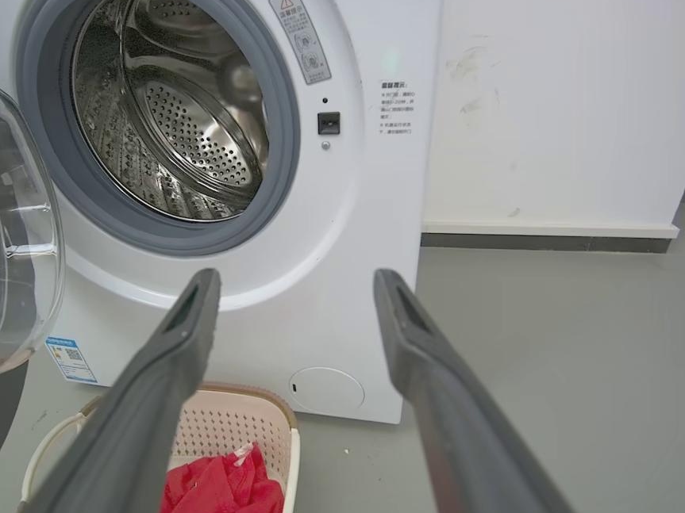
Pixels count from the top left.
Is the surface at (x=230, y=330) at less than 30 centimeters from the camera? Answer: nope
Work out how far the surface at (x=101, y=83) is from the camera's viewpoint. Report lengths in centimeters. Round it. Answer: 67 centimeters
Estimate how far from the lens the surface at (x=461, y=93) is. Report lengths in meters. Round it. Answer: 0.93 meters
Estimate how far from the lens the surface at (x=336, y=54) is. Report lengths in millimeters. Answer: 372 millimeters
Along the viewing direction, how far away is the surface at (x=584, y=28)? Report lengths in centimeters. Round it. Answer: 85 centimeters
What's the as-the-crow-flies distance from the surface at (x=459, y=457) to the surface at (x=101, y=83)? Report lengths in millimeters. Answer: 841 millimeters
